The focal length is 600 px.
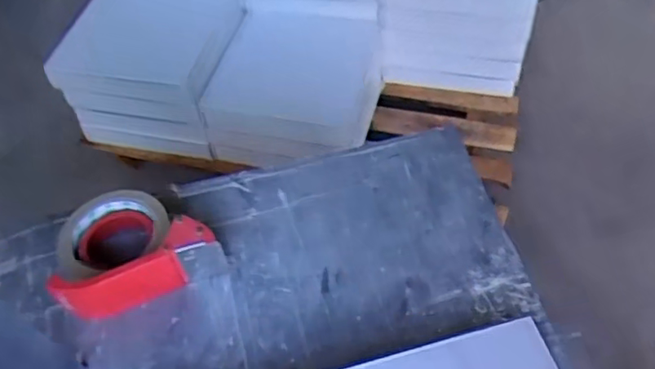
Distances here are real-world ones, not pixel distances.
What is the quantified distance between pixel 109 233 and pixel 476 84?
1.054m

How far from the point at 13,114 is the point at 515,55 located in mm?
1302

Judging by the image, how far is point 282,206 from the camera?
0.622 metres

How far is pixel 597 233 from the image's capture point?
4.621 ft

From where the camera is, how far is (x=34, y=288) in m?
0.581

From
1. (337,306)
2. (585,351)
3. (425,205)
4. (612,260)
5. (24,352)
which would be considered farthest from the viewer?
(612,260)

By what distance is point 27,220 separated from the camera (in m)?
1.501

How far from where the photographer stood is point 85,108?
140.9cm

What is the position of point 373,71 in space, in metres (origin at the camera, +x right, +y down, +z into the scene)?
(0.115, -0.279, 1.481)

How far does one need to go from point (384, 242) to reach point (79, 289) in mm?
278

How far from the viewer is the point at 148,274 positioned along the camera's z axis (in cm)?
53.5

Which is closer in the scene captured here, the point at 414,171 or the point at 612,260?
the point at 414,171

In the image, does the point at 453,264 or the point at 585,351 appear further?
the point at 585,351

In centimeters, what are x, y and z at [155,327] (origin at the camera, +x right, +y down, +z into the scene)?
(-15.7, 13.0, 55.1)

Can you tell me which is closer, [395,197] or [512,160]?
[395,197]

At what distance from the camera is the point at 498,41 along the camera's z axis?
136.2cm

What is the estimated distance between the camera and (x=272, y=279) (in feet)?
1.860

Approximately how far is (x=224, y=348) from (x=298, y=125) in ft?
2.633

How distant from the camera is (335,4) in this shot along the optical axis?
1.385 meters

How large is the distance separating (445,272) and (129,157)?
1132mm

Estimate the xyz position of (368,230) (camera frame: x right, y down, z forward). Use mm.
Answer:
(40, 45, 594)

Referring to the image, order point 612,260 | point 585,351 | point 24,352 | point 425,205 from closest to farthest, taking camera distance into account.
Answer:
point 24,352, point 425,205, point 585,351, point 612,260

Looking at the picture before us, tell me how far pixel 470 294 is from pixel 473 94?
99.1 cm
